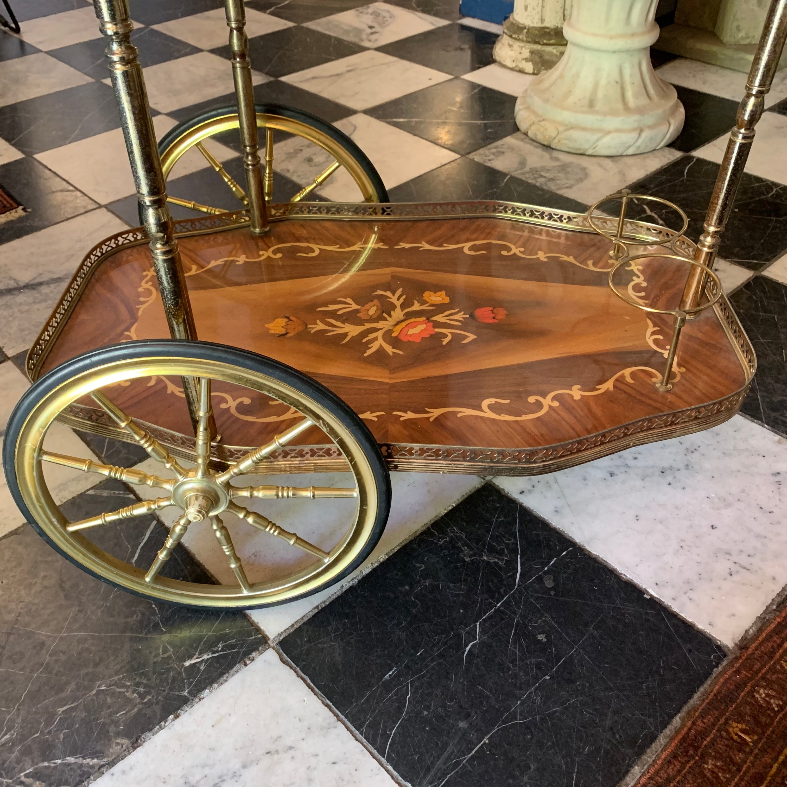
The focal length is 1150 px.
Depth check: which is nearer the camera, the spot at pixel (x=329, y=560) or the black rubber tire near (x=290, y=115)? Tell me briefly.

the spot at pixel (x=329, y=560)

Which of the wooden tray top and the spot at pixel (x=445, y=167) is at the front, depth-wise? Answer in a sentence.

The wooden tray top sits closer.

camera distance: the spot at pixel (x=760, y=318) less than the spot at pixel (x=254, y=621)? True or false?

False

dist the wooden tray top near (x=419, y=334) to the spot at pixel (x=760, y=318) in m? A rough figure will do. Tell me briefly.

Somewhere around 0.5 m.

